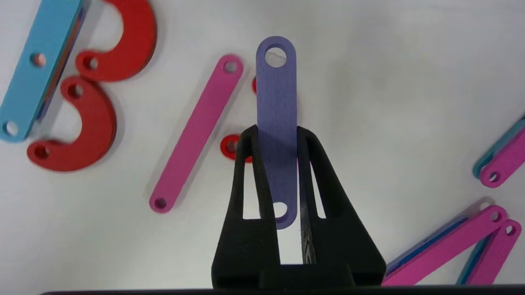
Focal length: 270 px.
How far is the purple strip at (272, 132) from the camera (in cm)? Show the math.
Real size ≈ 1.8 cm
Opposite edges: (258, 133), (296, 132)
Size in pixels = √((296 − 258)² + (133 − 132)²) = 38 px
Depth = focal length × real size ÷ size in pixels = 270 × 1.8 ÷ 38 = 12.8 cm
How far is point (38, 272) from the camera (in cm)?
20.7
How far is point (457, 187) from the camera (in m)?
0.22
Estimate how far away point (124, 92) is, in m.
0.19
